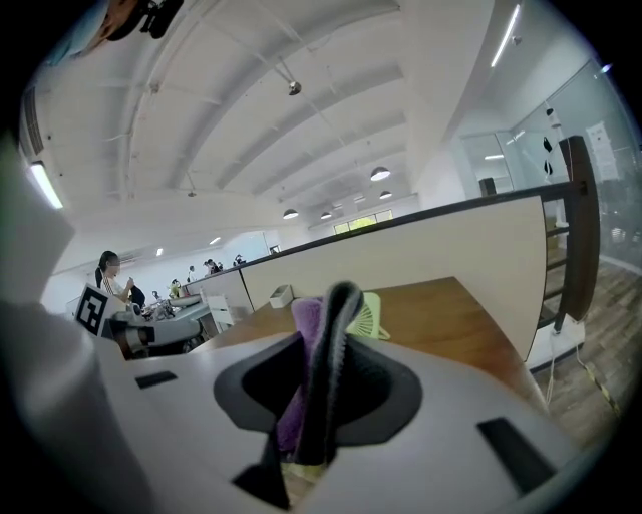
What's the camera depth reading for the fan at (373, 313)?
Answer:
Estimated at 285 mm.
The point at (380, 123) nearer to the lens than the cloth at (307, 345)? (Y/N)
Answer:
N
Estimate the camera's range to the point at (190, 180).
Answer:
Around 2758 mm.
the depth at the point at (371, 283)?
Answer:
It's roughly 662 mm from the lens.
Which has the larger distance to the camera, the point at (243, 306) or the point at (396, 200)?
Answer:
The point at (396, 200) sits farther back.
Depth check: which is nearer the camera, the point at (216, 164) or the point at (437, 289)?
Answer:
The point at (437, 289), I think.
Based on this photo, what's the distance between the fan at (373, 313) and the cloth at (307, 345)?
Answer:
Roughly 231 mm.
